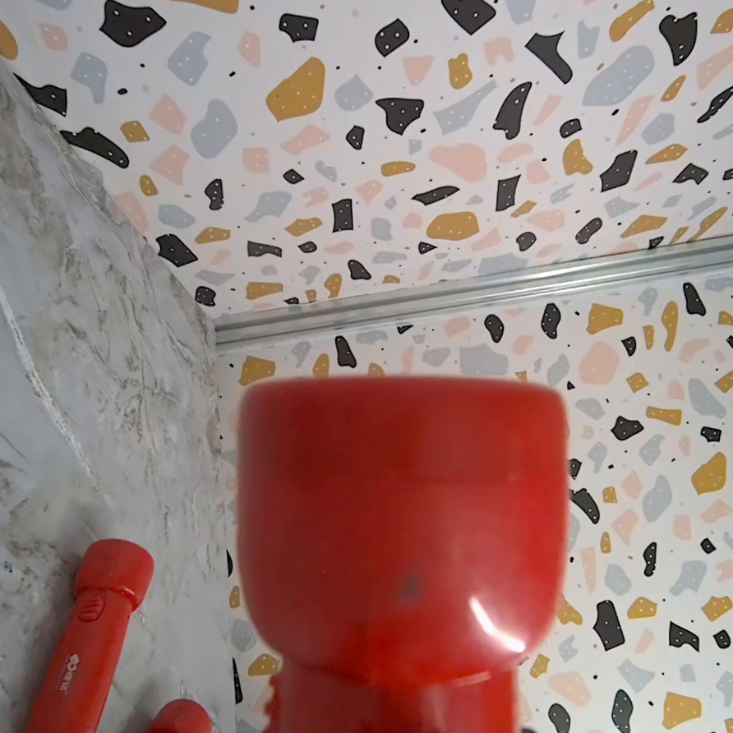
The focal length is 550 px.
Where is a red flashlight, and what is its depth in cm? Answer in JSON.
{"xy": [117, 564], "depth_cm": 36.4}
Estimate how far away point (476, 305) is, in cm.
79.1
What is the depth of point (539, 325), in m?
0.793
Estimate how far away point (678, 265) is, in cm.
78.0
